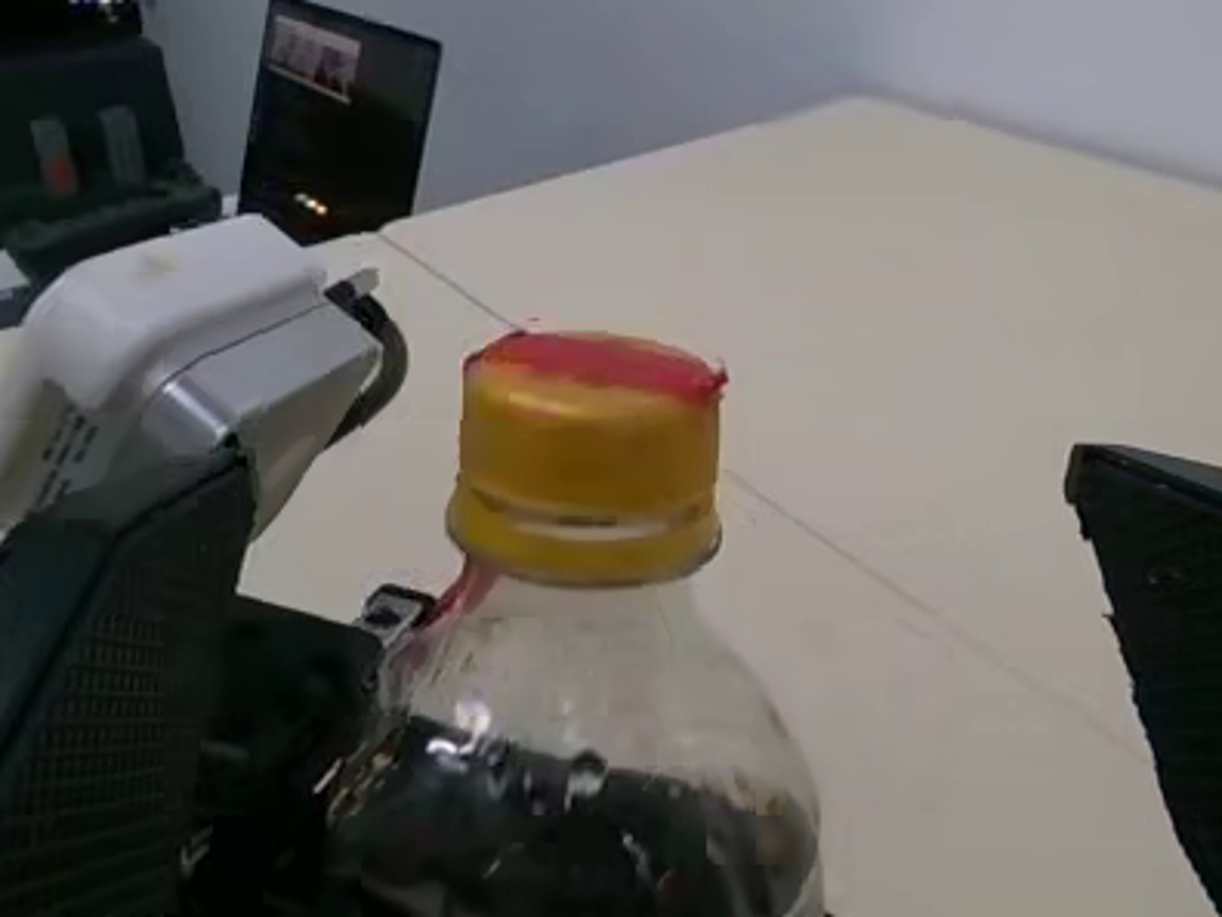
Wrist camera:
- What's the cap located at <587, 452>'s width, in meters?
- Maybe 0.03 meters.
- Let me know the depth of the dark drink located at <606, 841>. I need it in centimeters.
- Estimated at 13 centimeters.
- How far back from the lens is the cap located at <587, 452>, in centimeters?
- It's 12 centimeters away.
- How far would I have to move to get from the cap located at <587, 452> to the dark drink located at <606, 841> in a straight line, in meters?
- Around 0.04 meters.
